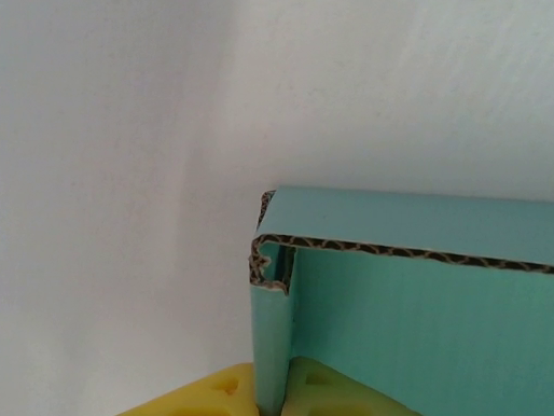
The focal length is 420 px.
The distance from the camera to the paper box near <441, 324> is 9.8 cm.
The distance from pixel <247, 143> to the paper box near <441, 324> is 6.1 cm.
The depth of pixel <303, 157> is 9.4 cm.
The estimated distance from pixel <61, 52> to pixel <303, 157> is 6.3 cm.
